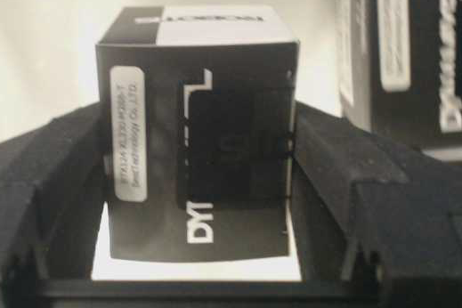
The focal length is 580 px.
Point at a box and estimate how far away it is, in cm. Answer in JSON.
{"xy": [197, 80], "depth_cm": 12.6}
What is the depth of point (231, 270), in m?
0.25
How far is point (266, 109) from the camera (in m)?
0.13
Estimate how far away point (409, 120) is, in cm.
16.2
